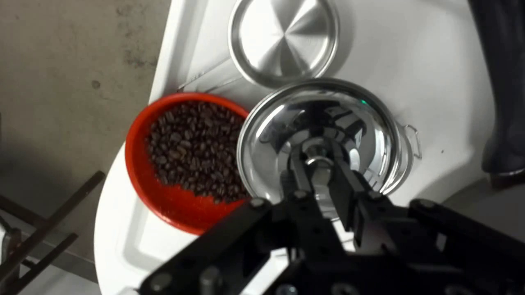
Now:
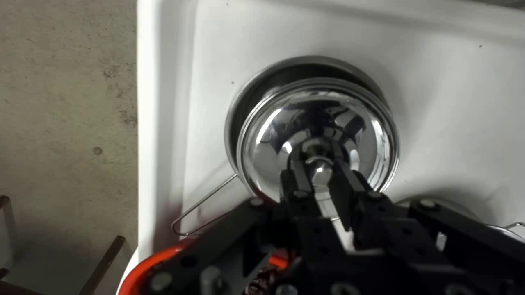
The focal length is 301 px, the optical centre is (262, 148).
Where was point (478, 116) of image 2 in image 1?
[398, 48]
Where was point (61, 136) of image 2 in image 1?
[63, 63]
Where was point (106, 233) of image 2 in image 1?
[88, 166]
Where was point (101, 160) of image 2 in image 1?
[97, 94]
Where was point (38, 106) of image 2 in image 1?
[47, 29]
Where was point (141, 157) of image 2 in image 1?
[165, 29]
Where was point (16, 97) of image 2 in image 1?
[27, 16]
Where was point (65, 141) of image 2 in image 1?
[66, 69]
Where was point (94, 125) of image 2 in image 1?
[97, 59]
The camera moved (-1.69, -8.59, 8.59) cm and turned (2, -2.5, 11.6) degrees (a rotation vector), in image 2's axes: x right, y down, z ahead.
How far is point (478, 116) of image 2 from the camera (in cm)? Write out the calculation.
Match in image 1: (398, 48)
Lens distortion: small
Without the rotation = (398, 48) rotated by (-2, 2.5, -11.6) degrees = (390, 31)
Disparity in x = 390 - 478 = -88 px
Pixels from centre = 390 - 262 = 128 px
Depth = (focal length * move right - pixels from centre * move ahead) / disparity = (301 * (-1.69) - 128 * 8.59) / (-88) = (-508.69 - 1099.52) / (-88) = -1608.21 / (-88) = 18.3 cm
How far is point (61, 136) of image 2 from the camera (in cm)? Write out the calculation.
Match in image 1: (63, 63)
Lens distortion: small
Without the rotation = (63, 63) rotated by (-2, 2.5, -11.6) degrees = (71, 115)
Disparity in y = 115 - 136 = -21 px
Pixels from centre = 115 - 148 = -33 px
Depth = (focal length * move down - pixels from centre * move ahead) / disparity = (301 * (-8.59) - (-33) * 8.59) / (-21) = (-2585.59 - (-283.47)) / (-21) = -2302.12 / (-21) = 109.6 cm
